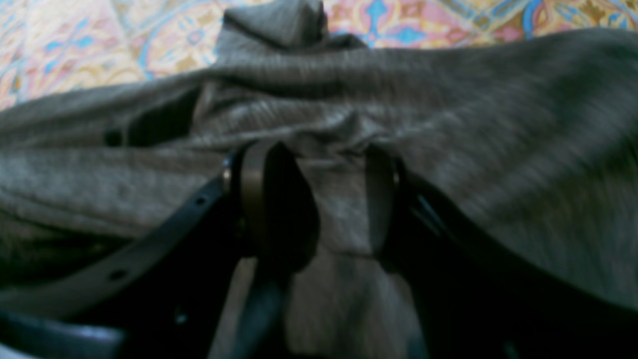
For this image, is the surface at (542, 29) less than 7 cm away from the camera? No
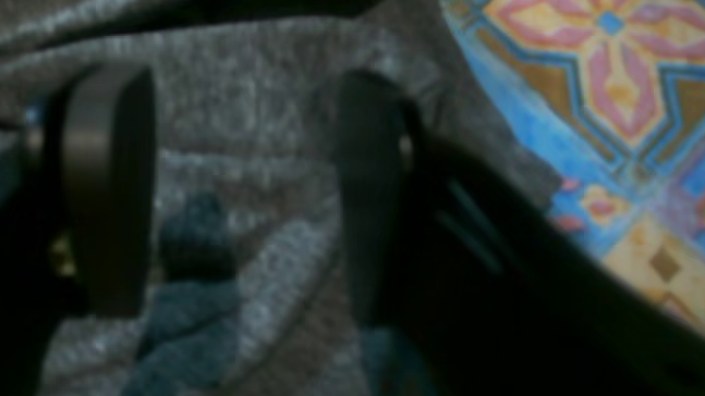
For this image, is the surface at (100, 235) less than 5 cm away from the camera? No
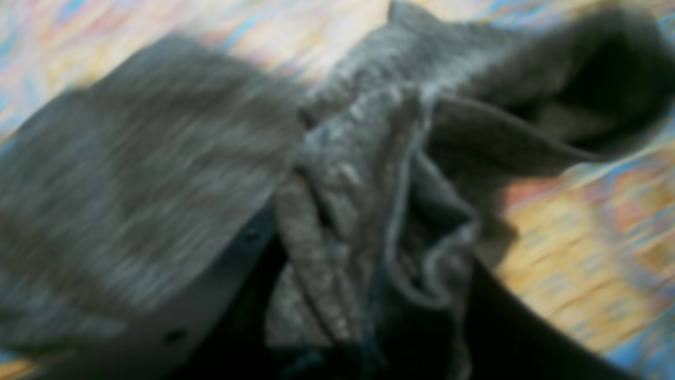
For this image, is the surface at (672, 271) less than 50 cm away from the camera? Yes
